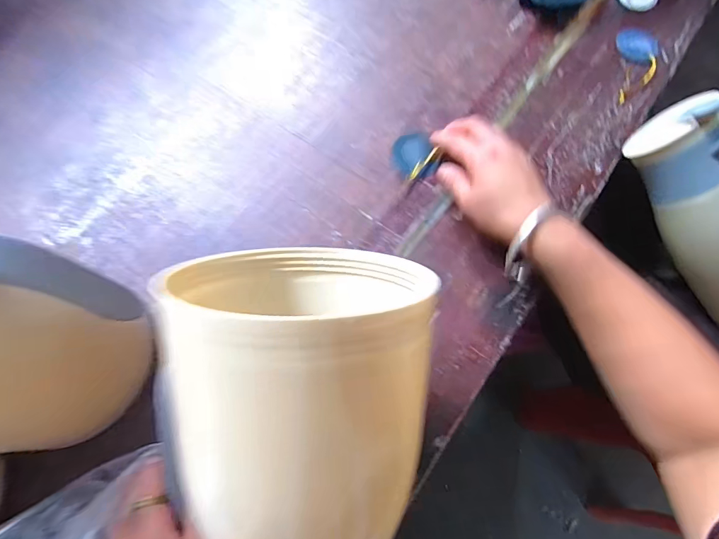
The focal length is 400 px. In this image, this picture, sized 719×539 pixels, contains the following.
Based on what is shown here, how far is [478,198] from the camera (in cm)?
33.7

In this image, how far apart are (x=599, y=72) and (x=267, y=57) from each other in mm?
397

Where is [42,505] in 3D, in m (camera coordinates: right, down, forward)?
(-0.227, 0.169, 0.311)

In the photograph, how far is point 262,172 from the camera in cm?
43.0

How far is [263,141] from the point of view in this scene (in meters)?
0.444

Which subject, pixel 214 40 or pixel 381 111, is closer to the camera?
pixel 381 111

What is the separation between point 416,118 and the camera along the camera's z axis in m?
0.443

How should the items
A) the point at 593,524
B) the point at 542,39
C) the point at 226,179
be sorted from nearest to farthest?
the point at 226,179
the point at 542,39
the point at 593,524

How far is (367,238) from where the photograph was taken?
39.5 centimetres

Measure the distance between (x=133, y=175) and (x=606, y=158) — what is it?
0.505 meters

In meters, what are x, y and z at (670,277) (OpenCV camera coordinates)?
(0.375, 0.009, 0.455)

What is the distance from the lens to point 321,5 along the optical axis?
0.508 m

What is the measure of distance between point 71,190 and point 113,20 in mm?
253

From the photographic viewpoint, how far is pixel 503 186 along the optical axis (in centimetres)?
32.2

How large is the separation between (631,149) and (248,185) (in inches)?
15.89

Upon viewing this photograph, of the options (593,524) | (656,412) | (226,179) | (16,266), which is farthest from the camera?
(593,524)

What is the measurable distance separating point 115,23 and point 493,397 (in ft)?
3.355

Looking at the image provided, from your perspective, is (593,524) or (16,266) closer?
(16,266)

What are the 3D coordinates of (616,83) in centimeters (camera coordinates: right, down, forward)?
(30.3, -21.9, 44.4)

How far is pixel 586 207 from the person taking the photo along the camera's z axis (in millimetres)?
393

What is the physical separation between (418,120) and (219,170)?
8.74 inches

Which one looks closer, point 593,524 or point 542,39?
point 542,39

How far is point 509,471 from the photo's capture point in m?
0.952
